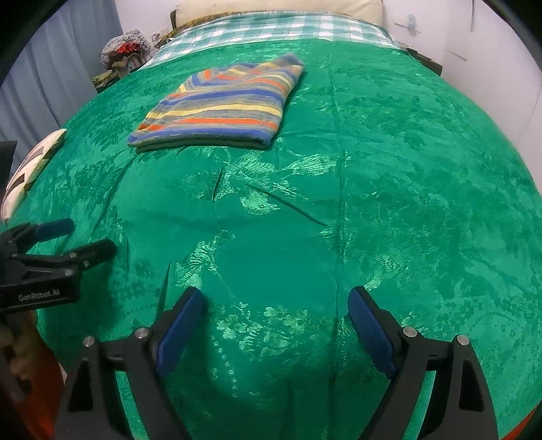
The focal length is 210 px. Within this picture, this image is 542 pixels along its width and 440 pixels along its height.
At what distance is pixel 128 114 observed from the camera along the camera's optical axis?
29.6 centimetres

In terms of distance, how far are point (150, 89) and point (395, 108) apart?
539 millimetres

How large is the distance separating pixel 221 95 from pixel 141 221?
18.3 cm

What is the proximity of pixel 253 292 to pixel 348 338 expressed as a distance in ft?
0.209

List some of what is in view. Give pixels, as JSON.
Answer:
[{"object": "cream pillow", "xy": [278, 8]}]

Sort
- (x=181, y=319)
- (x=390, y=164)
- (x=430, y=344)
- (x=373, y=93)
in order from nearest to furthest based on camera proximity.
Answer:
(x=430, y=344), (x=181, y=319), (x=390, y=164), (x=373, y=93)

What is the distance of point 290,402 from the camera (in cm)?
8.9

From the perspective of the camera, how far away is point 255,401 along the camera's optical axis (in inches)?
3.56

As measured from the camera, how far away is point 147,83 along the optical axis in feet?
1.386

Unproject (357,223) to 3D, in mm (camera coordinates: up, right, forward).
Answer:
(8, 59, 143)

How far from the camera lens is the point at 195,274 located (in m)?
0.130

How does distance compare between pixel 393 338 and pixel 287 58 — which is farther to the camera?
pixel 287 58

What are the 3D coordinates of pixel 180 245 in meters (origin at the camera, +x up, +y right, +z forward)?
(-0.008, -0.068, 0.142)

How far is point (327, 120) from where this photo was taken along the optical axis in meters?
0.211

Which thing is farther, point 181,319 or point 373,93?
point 373,93

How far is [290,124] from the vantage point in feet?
0.681

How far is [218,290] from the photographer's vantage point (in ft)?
0.410

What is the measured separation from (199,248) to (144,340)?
8.3cm
